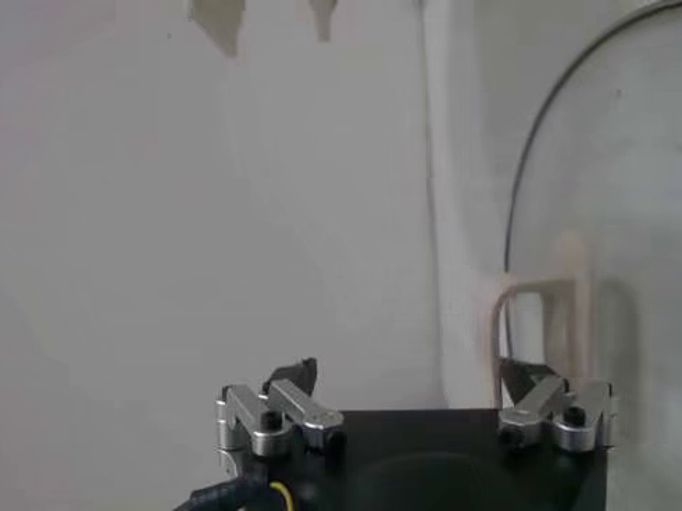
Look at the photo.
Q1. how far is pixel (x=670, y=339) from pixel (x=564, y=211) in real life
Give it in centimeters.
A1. The distance is about 9.7 cm.

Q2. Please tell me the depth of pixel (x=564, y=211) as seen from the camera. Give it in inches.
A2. It's 9.7 in away.

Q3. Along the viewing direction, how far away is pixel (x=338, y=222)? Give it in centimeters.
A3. The depth is 61.0 cm.

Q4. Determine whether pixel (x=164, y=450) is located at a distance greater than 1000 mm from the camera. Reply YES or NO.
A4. NO

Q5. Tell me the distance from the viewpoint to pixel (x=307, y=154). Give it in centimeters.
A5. Somewhere near 60.0 cm.

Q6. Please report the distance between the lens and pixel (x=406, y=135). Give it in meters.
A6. Roughly 0.596 m from the viewpoint.

